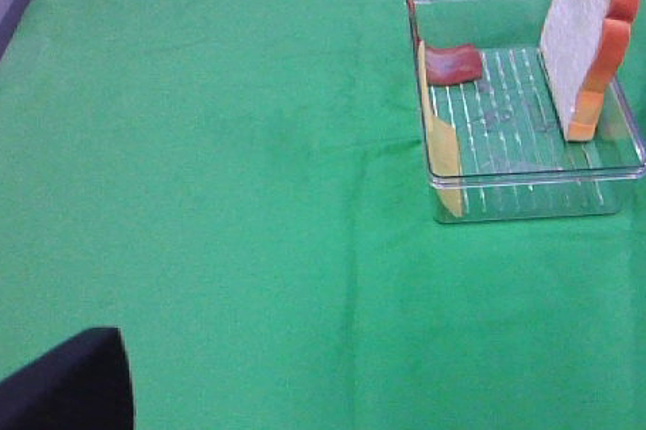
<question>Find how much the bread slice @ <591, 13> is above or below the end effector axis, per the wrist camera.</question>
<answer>up: 0.018 m</answer>
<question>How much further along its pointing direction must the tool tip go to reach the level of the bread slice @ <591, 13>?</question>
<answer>0.343 m</answer>
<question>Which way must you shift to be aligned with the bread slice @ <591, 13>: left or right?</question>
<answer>right</answer>
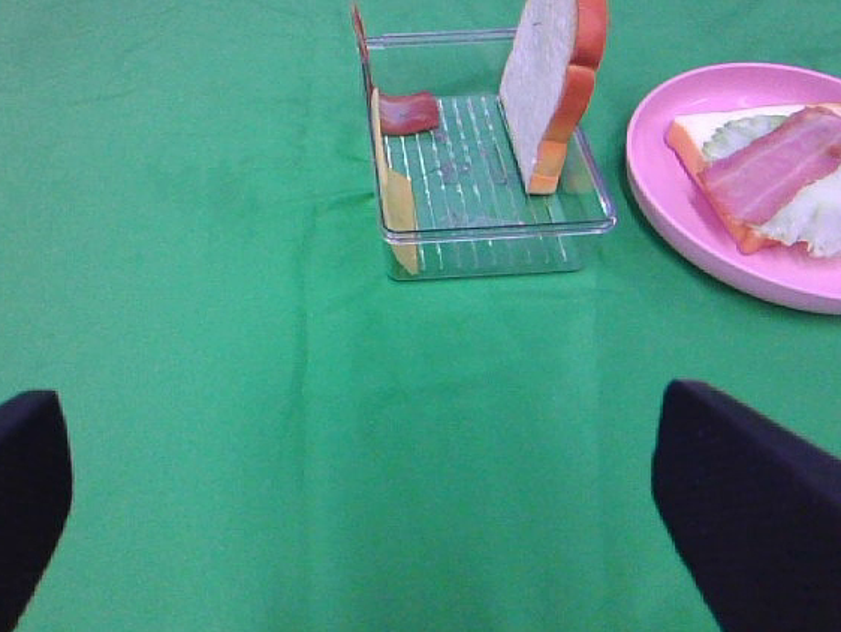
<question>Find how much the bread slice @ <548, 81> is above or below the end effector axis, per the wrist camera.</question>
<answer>up: 0.005 m</answer>
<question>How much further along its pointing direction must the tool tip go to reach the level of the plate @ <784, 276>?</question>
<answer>0.298 m</answer>
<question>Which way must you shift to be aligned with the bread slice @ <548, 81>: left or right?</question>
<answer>right</answer>
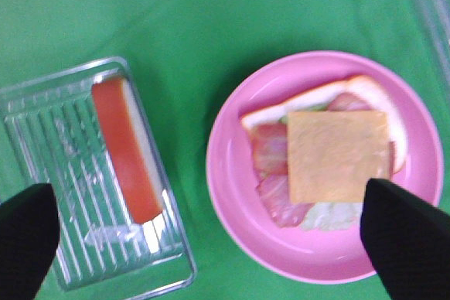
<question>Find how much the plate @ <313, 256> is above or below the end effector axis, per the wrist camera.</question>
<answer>down: 0.177 m</answer>
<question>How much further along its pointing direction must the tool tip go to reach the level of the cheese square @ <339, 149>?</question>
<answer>0.196 m</answer>
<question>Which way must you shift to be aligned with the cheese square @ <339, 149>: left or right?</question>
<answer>right</answer>
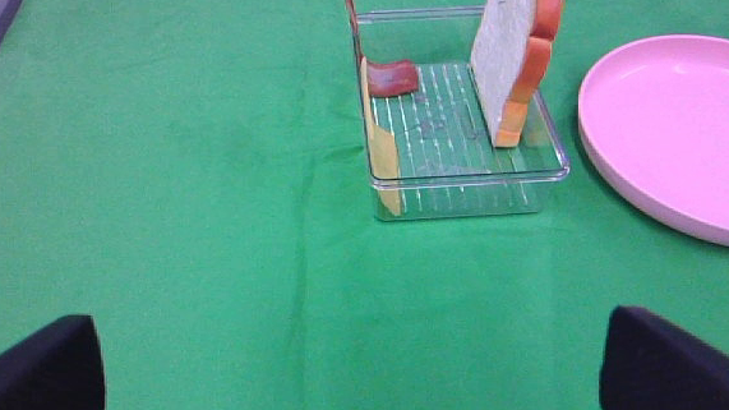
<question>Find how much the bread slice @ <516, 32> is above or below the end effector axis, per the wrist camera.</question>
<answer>up: 0.018 m</answer>
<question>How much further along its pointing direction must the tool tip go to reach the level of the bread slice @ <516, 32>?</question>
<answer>0.344 m</answer>
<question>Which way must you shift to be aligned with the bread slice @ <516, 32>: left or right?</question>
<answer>right</answer>
